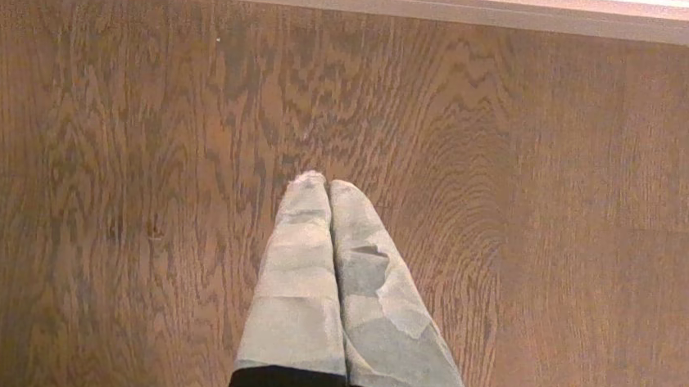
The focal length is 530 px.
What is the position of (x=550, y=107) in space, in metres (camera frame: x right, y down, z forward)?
(0.244, -0.102, 0.673)

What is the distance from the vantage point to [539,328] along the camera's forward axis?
65.4 cm

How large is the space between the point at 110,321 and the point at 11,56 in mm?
328

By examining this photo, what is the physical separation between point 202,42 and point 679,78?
583mm

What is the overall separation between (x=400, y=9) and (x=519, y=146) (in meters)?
0.22

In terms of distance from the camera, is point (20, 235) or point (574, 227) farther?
point (574, 227)

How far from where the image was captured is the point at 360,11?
2.090 ft

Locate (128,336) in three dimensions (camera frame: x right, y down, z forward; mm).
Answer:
(-247, 164, 566)

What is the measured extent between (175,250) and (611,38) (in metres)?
0.58

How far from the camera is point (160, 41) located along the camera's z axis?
0.60 meters

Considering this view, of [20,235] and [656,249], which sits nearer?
[20,235]

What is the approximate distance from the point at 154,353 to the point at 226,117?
0.933ft

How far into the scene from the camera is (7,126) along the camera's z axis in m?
0.56

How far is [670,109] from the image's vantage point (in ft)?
2.31

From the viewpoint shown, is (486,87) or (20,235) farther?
(486,87)

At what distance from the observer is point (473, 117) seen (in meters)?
0.65

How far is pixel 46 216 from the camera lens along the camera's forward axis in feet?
1.84

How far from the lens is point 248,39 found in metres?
0.61

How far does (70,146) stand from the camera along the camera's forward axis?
1.875 feet

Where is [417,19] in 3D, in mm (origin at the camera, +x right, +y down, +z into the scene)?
(83, -205, 648)

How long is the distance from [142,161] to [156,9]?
0.18 meters
